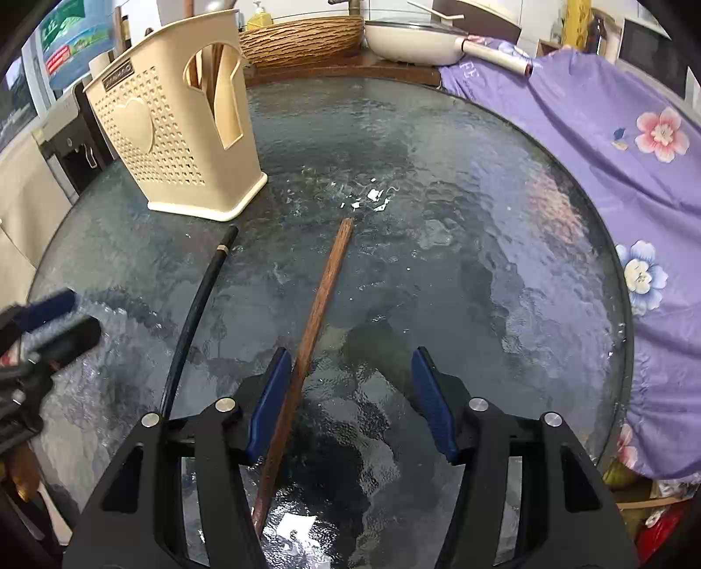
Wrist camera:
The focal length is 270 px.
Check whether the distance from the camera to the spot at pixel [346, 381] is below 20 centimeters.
Yes
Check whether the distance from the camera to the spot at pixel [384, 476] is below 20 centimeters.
Yes
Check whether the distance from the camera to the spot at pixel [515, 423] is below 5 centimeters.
No
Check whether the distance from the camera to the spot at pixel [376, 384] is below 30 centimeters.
Yes
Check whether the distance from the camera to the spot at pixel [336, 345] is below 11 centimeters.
No
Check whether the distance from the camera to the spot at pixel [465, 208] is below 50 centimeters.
Yes
